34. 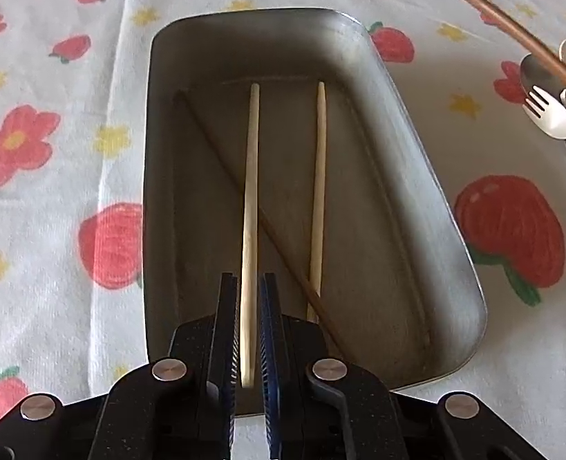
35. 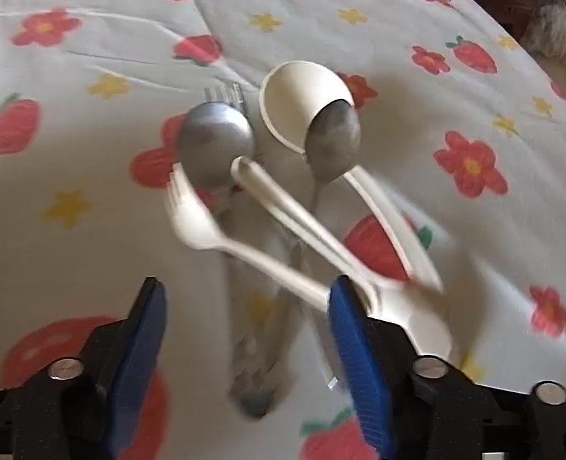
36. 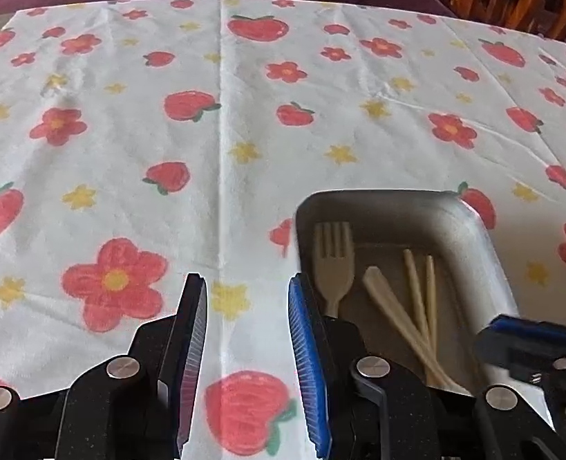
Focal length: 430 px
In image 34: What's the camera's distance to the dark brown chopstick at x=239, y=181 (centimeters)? 23.0 centimetres.
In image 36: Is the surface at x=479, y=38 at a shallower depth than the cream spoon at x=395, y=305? No.
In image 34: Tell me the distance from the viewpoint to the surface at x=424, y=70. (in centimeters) 28.8 centimetres.
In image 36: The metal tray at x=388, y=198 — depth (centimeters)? 26.1 centimetres.
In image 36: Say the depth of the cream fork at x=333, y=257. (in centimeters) 26.4 centimetres.
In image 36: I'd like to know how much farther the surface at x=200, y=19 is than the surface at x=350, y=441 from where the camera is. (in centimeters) 43.2 centimetres.
